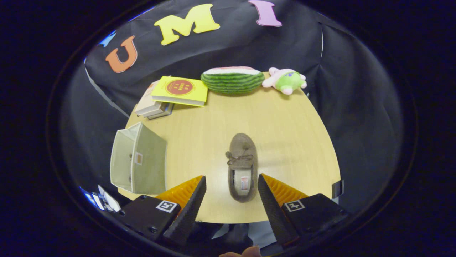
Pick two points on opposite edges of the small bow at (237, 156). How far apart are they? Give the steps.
Physical size ≈ 6.7 cm
Endpoints: (228, 158), (252, 154)
Size in the image = √((252 − 228)² + (158 − 154)²) = 24 px
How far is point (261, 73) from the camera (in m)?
0.451
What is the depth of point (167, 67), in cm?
54.3
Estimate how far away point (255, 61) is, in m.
0.593
